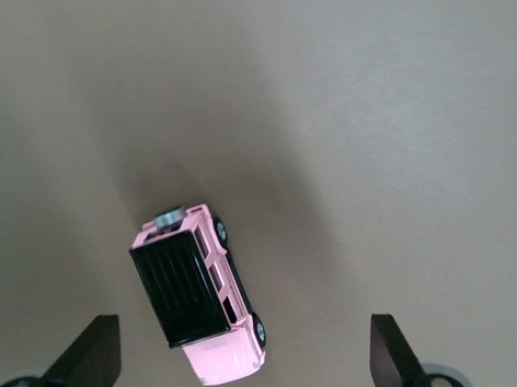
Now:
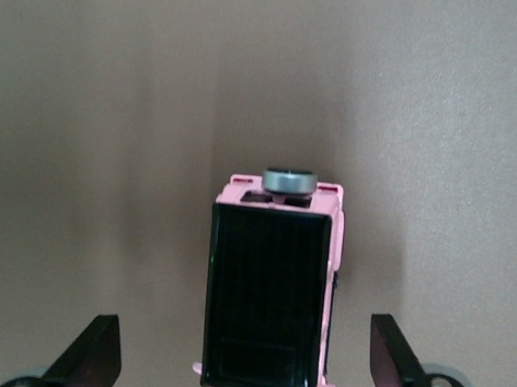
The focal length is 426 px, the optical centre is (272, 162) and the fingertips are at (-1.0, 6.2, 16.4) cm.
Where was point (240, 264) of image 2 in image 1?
[157, 276]
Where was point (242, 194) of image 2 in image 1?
[145, 236]
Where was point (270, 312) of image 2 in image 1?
[184, 293]
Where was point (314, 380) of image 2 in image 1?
[223, 316]
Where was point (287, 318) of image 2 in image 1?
[194, 292]
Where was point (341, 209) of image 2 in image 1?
[208, 216]
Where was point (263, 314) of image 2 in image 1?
[181, 296]
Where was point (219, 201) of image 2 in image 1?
[132, 248]
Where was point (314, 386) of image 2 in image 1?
[225, 319]
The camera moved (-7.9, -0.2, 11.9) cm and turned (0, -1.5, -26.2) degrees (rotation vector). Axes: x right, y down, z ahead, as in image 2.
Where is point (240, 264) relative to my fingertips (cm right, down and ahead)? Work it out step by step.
Same point in image 1: (157, 276)
Lens distortion: small
With the camera's turn undone = (157, 276) rotated by (0, 1.5, 26.2) degrees = (130, 216)
Shift in x = 130 - 240 = -110 px
Pixels from centre = 130 - 272 = -142 px
Depth = (focal length * move right - pixels from centre * move ahead) / shift = (426 * (-7.9) - (-142) * 11.9) / (-110) = (-3365.4 - (-1689.8)) / (-110) = -1675.6 / (-110) = 15.2 cm
Right of the camera = (x - centre x) * depth / focal length = (240 - 272) * 15.2 / 426 = -1.1 cm
Down from the camera = (y - centre y) * depth / focal length = (264 - 162) * 15.2 / 426 = 3.6 cm
From the fingertips = (right, down, depth) - fingertips = (-1.1, 3.6, 15.2) - (-1.0, 6.2, 16.4) = (-0.1, -2.6, -1.2) cm
Between the fingers? no
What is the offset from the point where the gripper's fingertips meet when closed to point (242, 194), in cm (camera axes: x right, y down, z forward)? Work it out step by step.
Same point in image 1: (145, 236)
Lens distortion: small
With the camera's turn undone = (145, 236) rotated by (0, 1.5, 26.2) degrees = (137, 175)
Shift in x = 137 - 242 = -105 px
Pixels from centre = 137 - 272 = -135 px
Depth = (focal length * move right - pixels from centre * move ahead) / shift = (426 * (-7.9) - (-135) * 11.9) / (-105) = (-3365.4 - (-1606.5)) / (-105) = -1758.9 / (-105) = 16.8 cm
Right of the camera = (x - centre x) * depth / focal length = (242 - 272) * 16.8 / 426 = -1.2 cm
Down from the camera = (y - centre y) * depth / focal length = (194 - 162) * 16.8 / 426 = 1.3 cm
From the fingertips = (right, down, depth) - fingertips = (-1.2, 1.3, 16.8) - (-1.0, 6.2, 16.4) = (-0.2, -4.9, 0.4) cm
Between the fingers? no
